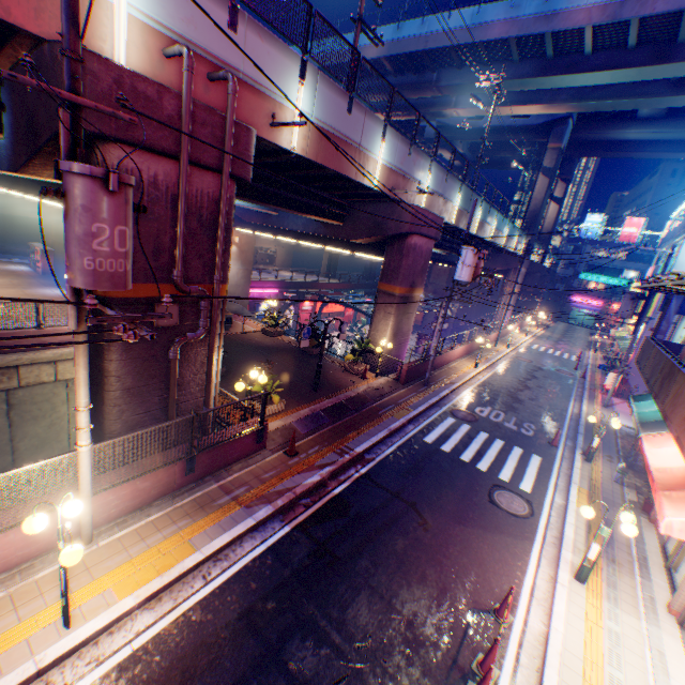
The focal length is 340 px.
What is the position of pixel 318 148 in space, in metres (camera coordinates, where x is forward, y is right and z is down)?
(11.91, -0.84, -6.75)

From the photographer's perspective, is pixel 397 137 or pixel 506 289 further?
pixel 506 289

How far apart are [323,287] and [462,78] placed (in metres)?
26.9

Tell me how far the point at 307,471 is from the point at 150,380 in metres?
5.20

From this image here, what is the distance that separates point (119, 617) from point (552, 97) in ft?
152

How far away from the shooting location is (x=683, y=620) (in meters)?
7.73

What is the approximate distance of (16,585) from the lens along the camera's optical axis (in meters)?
6.12

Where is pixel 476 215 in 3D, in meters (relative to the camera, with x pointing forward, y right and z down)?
(26.42, 10.36, -9.78)

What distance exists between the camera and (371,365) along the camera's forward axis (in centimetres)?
2031

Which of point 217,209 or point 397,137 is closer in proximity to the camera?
point 217,209

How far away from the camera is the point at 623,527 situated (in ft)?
24.7

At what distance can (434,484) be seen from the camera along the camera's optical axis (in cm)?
1141

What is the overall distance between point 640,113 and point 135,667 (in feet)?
183

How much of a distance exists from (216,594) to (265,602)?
0.99 m

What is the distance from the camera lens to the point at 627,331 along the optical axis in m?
34.0

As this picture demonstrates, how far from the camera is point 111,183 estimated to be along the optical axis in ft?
14.6

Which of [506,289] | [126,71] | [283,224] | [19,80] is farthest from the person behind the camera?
[506,289]

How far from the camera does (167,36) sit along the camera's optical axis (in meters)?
7.54

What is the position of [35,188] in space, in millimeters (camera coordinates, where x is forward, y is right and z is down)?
(12008, -10751, -5385)

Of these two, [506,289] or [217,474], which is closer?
[217,474]

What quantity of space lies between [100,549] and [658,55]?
4148 cm

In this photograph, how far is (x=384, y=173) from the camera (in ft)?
50.6

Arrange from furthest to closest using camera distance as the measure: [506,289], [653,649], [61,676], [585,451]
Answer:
[506,289] → [585,451] → [653,649] → [61,676]
